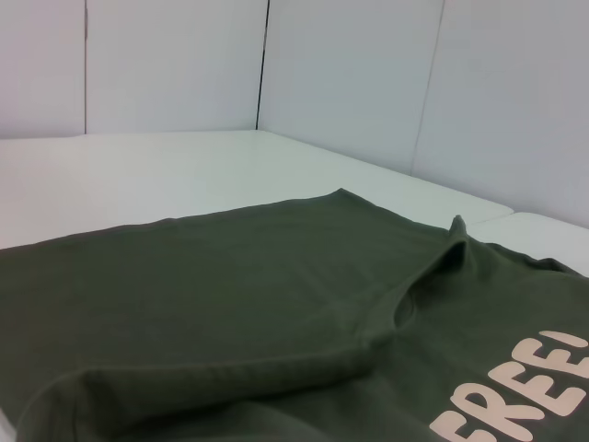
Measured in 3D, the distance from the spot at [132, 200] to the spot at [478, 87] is 55.7 cm.
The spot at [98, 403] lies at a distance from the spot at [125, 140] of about 75.0 cm.
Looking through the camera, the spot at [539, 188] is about 83.8 cm away.
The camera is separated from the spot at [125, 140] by 95.8 cm.
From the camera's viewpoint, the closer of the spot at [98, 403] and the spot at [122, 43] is the spot at [98, 403].
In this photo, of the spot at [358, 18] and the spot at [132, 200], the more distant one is the spot at [358, 18].
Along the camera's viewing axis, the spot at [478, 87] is 88.0 cm out.
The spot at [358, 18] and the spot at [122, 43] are 41.5 cm apart.
